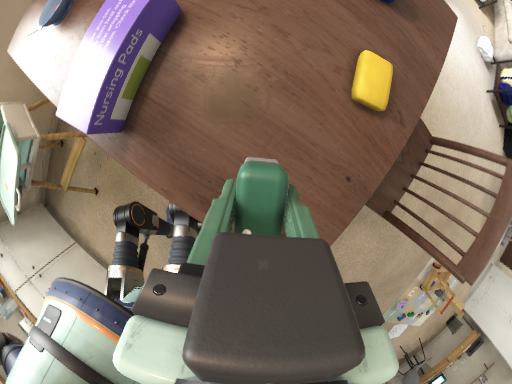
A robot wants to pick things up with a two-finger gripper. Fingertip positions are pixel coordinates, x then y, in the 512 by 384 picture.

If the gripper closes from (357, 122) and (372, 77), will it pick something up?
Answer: No

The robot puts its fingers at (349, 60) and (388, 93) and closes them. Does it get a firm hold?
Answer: Yes

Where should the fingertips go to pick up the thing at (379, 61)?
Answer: [[343, 84], [384, 113]]

